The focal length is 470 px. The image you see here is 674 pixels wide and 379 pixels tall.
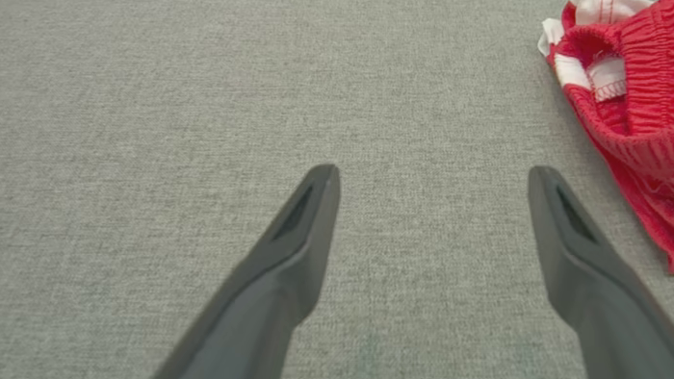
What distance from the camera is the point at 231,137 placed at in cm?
20.9

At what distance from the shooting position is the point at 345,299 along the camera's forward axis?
0.523 feet

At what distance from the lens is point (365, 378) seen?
14.5 centimetres

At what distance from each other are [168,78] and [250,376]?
201 mm

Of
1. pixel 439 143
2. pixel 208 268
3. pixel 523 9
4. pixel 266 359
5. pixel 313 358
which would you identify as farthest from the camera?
pixel 523 9

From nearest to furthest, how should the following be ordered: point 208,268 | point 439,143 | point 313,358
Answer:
1. point 313,358
2. point 208,268
3. point 439,143

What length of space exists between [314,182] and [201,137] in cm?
12.4

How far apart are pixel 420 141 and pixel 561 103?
0.072 m

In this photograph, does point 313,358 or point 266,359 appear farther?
point 313,358

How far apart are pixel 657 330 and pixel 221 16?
10.66 inches

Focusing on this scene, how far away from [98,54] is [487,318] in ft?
0.763

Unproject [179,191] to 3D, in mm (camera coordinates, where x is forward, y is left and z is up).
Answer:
(193, 59, -1)

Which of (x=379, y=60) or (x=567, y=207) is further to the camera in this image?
(x=379, y=60)

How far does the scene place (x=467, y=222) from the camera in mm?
170

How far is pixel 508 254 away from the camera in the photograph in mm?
162

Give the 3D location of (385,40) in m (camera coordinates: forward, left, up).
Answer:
(0.248, -0.026, 0.080)

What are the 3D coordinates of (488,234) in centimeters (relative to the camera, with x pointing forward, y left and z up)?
(16.7, -5.5, -1.7)

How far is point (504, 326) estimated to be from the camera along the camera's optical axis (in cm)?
14.7

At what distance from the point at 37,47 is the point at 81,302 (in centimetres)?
17.0

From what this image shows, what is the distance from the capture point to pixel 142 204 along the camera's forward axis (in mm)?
191

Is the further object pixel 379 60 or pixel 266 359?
pixel 379 60

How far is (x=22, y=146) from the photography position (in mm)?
218

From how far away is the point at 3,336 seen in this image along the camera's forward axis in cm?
16.5
